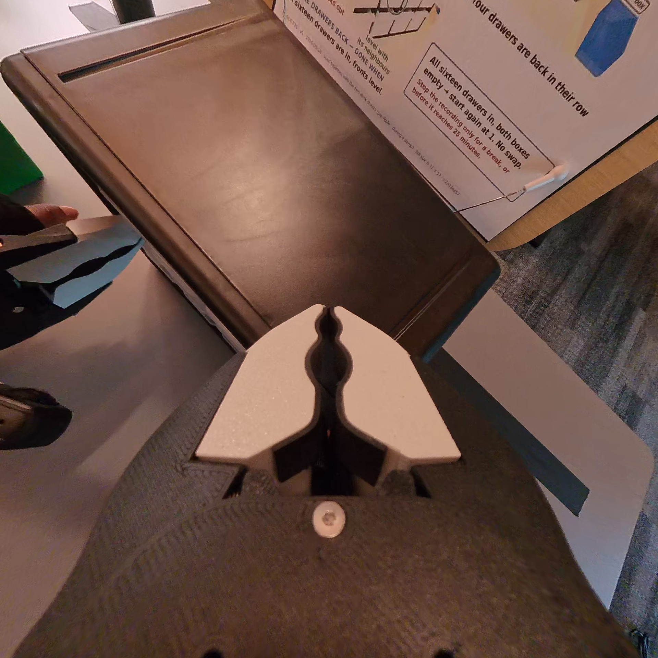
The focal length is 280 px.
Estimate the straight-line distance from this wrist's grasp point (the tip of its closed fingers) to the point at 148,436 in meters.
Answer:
0.28

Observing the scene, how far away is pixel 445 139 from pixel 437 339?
17.7 centimetres

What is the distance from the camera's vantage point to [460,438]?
69 mm

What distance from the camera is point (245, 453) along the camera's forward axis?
0.212ft

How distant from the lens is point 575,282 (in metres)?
1.53

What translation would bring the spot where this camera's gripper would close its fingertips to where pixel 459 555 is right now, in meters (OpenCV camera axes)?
(0.022, 0.046, -0.099)

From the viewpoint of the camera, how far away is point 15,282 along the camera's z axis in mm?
175

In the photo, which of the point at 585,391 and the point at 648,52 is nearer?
the point at 648,52

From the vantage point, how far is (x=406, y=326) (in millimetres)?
157

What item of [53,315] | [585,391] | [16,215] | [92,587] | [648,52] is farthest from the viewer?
[585,391]

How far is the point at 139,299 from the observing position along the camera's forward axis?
323 mm

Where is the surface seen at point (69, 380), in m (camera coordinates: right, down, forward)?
(-0.272, 0.054, 0.289)

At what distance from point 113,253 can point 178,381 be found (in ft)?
0.51

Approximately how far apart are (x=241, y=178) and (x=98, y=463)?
0.31 metres

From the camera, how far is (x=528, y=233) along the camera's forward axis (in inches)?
9.23

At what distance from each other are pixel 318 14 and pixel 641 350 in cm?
220.7

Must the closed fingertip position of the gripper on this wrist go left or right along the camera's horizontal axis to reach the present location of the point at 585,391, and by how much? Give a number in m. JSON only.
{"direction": "right", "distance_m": 0.425}

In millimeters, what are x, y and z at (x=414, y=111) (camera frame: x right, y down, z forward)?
(70, -179, 228)

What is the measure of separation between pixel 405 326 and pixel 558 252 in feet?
6.31

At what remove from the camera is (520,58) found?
0.586ft

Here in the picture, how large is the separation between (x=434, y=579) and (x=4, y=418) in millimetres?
218

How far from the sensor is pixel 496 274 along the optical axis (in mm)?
185

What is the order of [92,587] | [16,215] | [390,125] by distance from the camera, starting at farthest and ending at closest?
1. [390,125]
2. [16,215]
3. [92,587]

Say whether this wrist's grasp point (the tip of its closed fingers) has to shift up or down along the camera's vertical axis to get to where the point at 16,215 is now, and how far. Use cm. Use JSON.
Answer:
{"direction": "up", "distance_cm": 6.4}

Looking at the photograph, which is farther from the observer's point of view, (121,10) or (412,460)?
(121,10)

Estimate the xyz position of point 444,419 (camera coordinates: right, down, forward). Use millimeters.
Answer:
(31, 24, 73)

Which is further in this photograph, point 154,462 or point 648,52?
point 648,52
